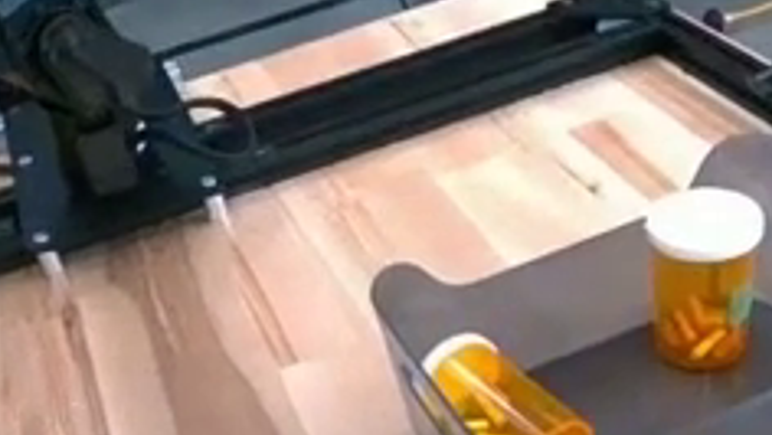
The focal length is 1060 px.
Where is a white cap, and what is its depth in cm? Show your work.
Pixel: (704, 224)
Edges: (646, 225), (763, 225)
Apparent size = 763 - 646 = 117 px
Real size ≈ 4.6 cm
Depth = focal length · real size / apparent size = 1060 · 4.6 / 117 = 41.7 cm
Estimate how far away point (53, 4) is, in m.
0.583
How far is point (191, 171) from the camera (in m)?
0.663
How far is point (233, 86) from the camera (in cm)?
79.6
